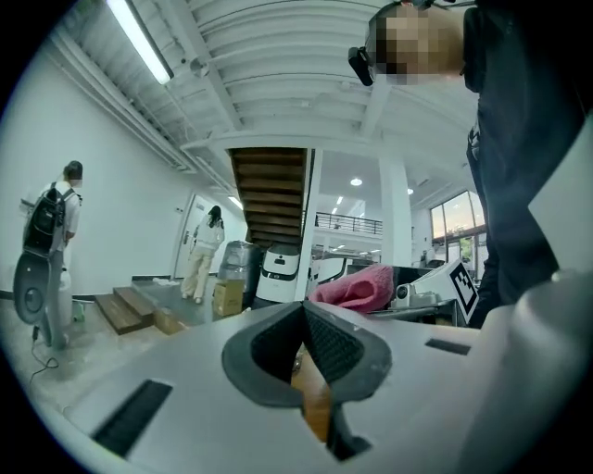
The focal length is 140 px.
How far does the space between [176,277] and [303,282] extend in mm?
3135

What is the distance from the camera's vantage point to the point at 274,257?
7.174ft

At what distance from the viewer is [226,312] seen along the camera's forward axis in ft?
5.469

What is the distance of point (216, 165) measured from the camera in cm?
242.7

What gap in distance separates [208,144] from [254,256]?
6.855 feet

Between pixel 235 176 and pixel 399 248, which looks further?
pixel 235 176

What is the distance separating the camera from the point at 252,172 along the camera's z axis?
2323mm

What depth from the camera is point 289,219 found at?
3043 millimetres

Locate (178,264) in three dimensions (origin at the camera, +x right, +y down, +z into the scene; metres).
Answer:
(-2.816, 0.720, 2.596)

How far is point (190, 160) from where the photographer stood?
210.4 centimetres

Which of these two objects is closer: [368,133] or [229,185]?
[368,133]

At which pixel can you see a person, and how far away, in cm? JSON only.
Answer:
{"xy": [202, 252], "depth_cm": 197.1}

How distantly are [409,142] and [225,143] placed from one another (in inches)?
107.07

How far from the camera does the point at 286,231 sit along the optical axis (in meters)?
3.204

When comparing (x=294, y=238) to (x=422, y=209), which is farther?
(x=422, y=209)

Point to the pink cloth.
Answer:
(357, 287)

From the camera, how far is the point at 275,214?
301.8 cm

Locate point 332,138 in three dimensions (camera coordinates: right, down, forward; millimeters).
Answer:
(406, -1201, 1539)

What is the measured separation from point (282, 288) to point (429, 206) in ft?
29.449
